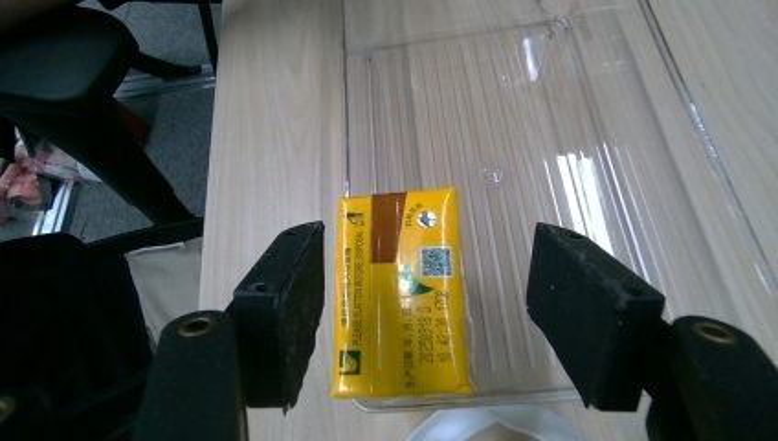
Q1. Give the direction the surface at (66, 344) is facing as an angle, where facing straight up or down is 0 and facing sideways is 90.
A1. 33 degrees.

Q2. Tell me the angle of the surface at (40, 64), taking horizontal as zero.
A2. 7 degrees.

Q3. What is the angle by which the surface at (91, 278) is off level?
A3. 55 degrees.

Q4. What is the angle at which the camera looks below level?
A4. 66 degrees.

